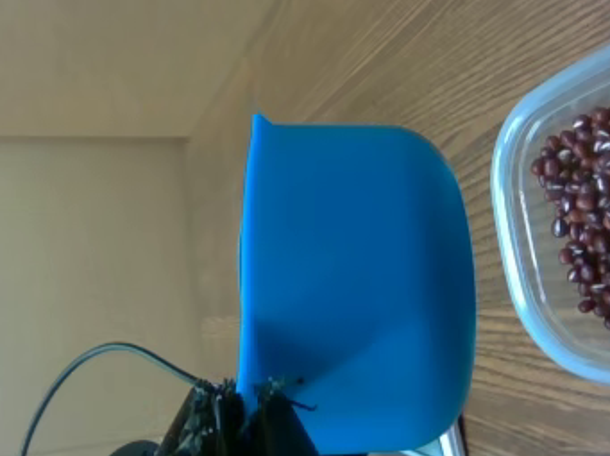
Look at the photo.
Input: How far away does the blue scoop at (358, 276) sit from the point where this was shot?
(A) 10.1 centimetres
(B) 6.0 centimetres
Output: A
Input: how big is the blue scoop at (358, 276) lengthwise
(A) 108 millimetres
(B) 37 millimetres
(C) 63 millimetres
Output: C
